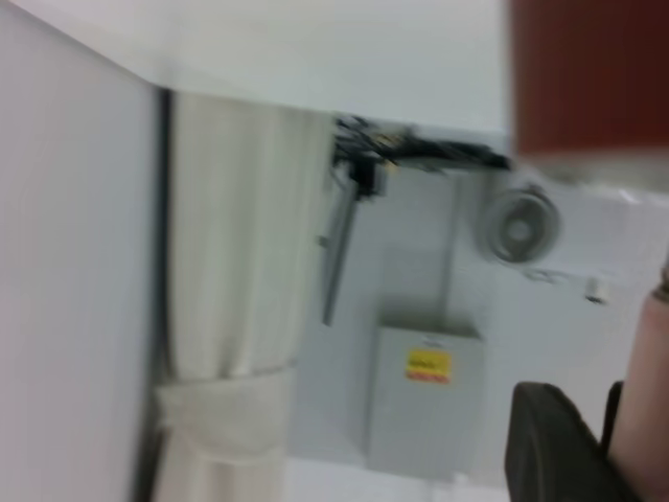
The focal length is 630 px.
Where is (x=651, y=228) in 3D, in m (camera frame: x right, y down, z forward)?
(1.375, -0.119, 2.735)

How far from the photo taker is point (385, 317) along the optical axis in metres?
3.00

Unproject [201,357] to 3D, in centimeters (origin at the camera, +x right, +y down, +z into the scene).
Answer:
(-14.1, 11.1, 70.4)

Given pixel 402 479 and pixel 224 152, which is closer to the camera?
pixel 224 152

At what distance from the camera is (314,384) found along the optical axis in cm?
304.0

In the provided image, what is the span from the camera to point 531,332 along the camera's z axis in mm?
2945

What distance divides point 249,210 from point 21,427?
30.2 centimetres

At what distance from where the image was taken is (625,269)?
2743mm

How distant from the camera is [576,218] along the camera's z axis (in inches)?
107.61

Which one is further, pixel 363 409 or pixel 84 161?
pixel 363 409

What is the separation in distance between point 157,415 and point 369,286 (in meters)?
2.27

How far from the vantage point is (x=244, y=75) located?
505 millimetres

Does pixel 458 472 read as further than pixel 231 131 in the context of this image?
Yes

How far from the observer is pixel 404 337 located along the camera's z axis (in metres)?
2.97

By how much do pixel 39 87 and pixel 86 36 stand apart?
0.163 feet

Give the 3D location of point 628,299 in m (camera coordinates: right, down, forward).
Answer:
(1.355, 0.196, 2.901)

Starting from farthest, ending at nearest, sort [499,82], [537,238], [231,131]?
1. [537,238]
2. [231,131]
3. [499,82]

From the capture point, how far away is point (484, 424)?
9.727 ft

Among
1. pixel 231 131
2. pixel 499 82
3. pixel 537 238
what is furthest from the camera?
pixel 537 238

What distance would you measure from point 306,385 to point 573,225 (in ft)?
4.62

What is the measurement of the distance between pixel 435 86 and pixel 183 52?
0.581 feet

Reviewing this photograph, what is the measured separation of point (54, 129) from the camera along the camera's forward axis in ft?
1.57

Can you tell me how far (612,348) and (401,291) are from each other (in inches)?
38.54
